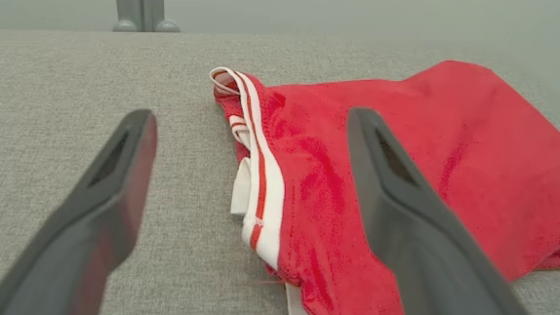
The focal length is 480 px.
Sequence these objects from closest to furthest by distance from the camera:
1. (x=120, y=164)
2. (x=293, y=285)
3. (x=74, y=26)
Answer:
(x=120, y=164)
(x=293, y=285)
(x=74, y=26)

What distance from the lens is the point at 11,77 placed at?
32.6 centimetres

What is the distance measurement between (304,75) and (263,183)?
0.169 m

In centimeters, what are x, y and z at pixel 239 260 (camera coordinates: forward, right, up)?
(23.3, -1.9, -4.7)

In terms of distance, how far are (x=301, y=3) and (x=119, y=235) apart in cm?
68.5

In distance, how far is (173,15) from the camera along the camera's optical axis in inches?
27.88

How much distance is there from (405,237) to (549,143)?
25.0 centimetres

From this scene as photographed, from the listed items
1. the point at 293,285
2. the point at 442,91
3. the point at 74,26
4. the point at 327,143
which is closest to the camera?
the point at 293,285

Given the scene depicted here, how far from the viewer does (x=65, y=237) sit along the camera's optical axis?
2.89 inches

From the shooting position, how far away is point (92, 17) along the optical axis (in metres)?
0.693

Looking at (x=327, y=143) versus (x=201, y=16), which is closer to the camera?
(x=327, y=143)

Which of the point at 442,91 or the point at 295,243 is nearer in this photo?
the point at 295,243

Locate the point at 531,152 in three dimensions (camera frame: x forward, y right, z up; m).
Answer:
(0.278, 0.137, 0.004)

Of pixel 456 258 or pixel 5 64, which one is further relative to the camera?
pixel 5 64

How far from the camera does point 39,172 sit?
0.256 metres

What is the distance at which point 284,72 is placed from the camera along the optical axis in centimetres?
37.8

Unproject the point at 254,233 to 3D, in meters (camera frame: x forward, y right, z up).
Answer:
(0.206, -0.011, -0.031)

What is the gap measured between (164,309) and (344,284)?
0.249ft

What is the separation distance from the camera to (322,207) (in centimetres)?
23.1

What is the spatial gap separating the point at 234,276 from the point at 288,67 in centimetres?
20.4

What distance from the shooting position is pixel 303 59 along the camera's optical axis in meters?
0.401

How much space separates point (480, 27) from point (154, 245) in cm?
71.7

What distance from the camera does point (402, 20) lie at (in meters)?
0.759
